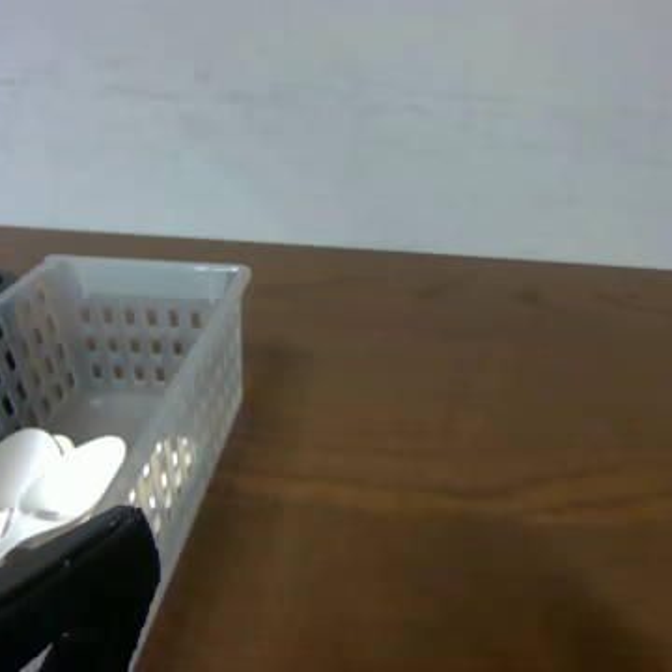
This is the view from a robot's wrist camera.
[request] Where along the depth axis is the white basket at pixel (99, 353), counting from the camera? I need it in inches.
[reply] 14.9 inches.
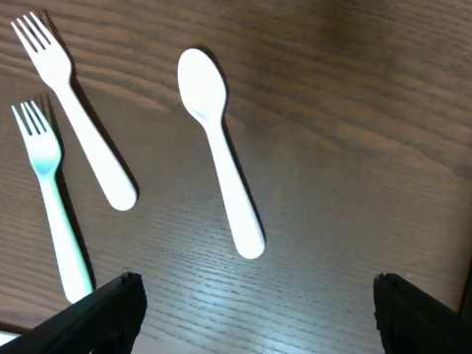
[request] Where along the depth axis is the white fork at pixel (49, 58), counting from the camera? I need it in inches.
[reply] 9.5 inches.
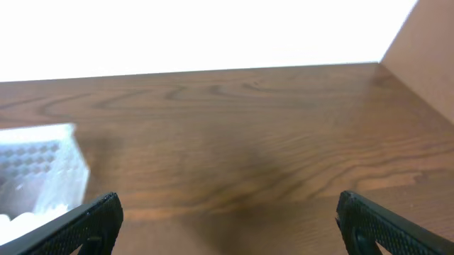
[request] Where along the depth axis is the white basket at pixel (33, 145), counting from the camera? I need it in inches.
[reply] 11.5 inches.
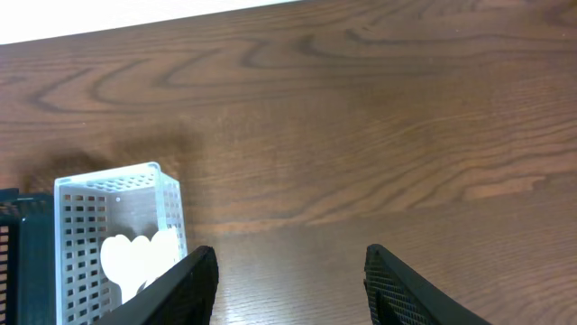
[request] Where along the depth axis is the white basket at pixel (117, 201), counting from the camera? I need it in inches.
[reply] 16.4 inches.
